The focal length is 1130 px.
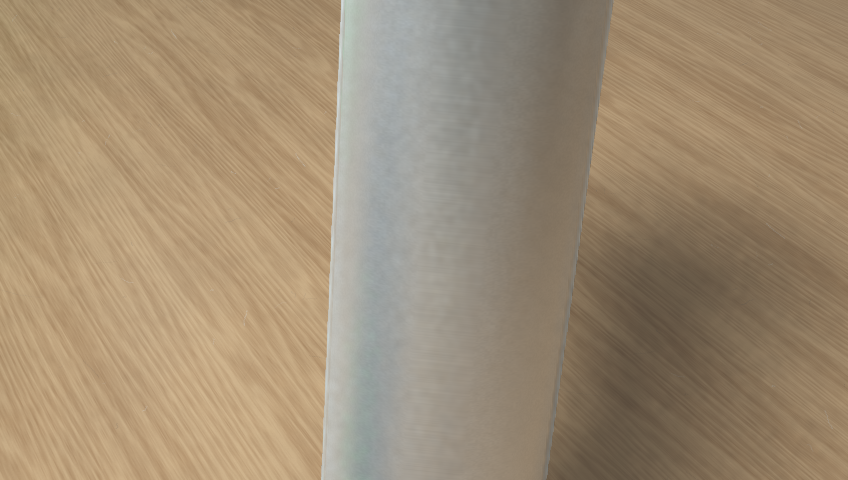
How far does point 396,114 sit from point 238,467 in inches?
14.84

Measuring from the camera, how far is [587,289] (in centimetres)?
74.3

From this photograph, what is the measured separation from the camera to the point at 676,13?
110.6cm

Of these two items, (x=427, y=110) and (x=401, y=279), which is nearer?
(x=427, y=110)

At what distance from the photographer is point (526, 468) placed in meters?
0.323

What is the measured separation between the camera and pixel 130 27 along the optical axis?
103.9 cm

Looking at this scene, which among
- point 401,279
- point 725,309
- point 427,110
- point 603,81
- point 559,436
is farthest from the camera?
point 603,81

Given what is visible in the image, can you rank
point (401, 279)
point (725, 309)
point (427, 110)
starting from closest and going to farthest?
point (427, 110) < point (401, 279) < point (725, 309)

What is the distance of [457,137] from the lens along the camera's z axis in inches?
10.69

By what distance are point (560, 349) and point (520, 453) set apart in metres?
0.031

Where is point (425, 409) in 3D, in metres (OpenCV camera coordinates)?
(0.000, 0.046, 0.303)

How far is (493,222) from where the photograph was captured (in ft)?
0.921

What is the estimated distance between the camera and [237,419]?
63.5 cm

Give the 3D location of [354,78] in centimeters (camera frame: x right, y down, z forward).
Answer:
(-1.7, -4.1, 28.3)

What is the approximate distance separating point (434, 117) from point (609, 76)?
74.8cm

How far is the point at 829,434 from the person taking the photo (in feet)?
2.105

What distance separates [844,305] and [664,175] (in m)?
0.179

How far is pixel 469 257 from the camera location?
0.284 meters

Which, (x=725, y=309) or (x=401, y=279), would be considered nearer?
(x=401, y=279)

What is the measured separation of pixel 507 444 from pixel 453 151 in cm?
8.9

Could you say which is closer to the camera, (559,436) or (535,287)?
(535,287)

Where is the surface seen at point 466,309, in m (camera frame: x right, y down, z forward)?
(0.011, 0.018, 0.290)

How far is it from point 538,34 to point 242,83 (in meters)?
0.723
